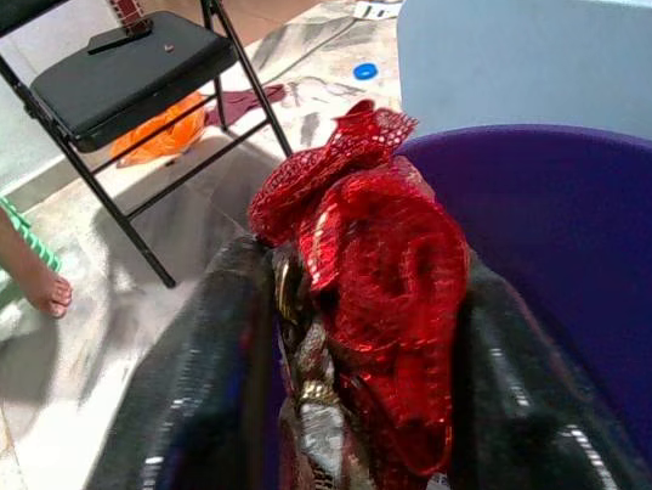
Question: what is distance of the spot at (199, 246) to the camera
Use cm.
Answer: approximately 117 cm

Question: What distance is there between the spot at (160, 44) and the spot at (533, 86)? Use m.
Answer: approximately 0.91 m

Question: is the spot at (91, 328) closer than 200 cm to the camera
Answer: yes

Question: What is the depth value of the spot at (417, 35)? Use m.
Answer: approximately 0.39 m

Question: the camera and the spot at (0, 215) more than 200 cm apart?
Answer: no

